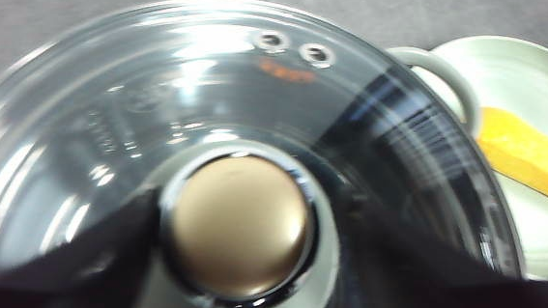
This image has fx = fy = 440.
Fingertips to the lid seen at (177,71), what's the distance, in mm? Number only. 102
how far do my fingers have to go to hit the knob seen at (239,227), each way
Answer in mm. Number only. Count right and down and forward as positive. (-3, 2, -11)
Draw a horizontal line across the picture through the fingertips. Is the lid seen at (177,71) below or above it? above
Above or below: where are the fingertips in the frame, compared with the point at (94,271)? above
